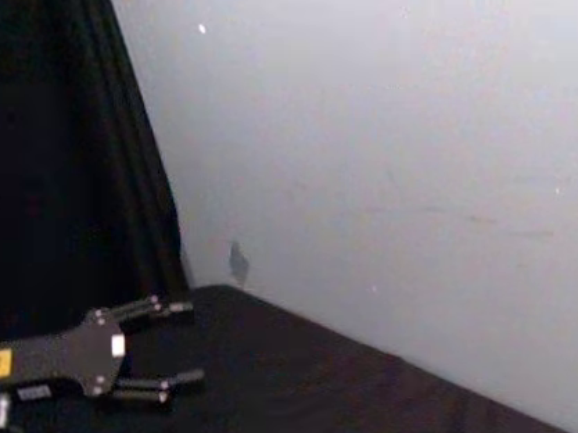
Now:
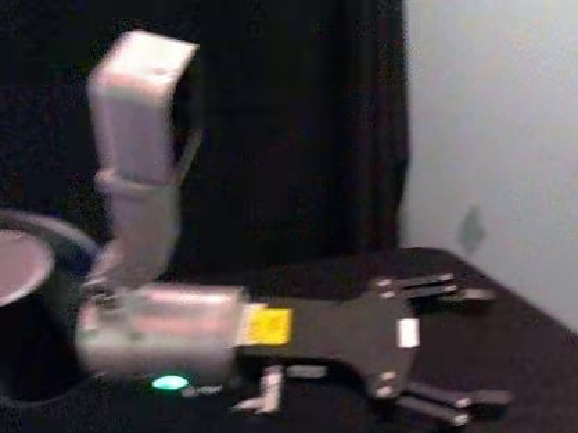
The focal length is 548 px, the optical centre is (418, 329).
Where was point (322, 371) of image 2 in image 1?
[46, 388]
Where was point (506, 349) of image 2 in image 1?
[267, 352]
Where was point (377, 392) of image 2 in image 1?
[91, 392]
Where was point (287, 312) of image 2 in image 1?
[9, 351]
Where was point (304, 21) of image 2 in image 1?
[35, 98]
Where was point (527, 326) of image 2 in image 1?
[287, 331]
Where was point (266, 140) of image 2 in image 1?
[22, 214]
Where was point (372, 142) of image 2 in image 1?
[134, 199]
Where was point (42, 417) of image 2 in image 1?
out of view
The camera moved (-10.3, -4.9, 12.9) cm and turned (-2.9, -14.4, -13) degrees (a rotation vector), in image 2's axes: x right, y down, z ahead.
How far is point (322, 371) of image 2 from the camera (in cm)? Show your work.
Same point in image 1: (46, 388)
Lens distortion: small
Corrected for the turn = (46, 388) rotated by (2.9, 14.4, 13) degrees = (220, 294)
Shift in x = 220 - 322 = -102 px
Pixels from centre = 220 - 418 = -198 px
Depth = (focal length * move right - pixels from centre * move ahead) / shift = (548 * (-10.3) - (-198) * 12.9) / (-102) = (-5644.4 - (-2554.2)) / (-102) = -3090.2 / (-102) = 30.3 cm
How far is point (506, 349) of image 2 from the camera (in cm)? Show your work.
Same point in image 1: (267, 352)
Lens distortion: small
Corrected for the turn = (267, 352) rotated by (2.9, 14.4, 13) degrees = (409, 306)
Shift in x = 409 - 506 = -97 px
Pixels from centre = 409 - 418 = -9 px
Depth = (focal length * move right - pixels from centre * move ahead) / shift = (548 * (-10.3) - (-9) * 12.9) / (-97) = (-5644.4 - (-116.1)) / (-97) = -5528.3 / (-97) = 57.0 cm
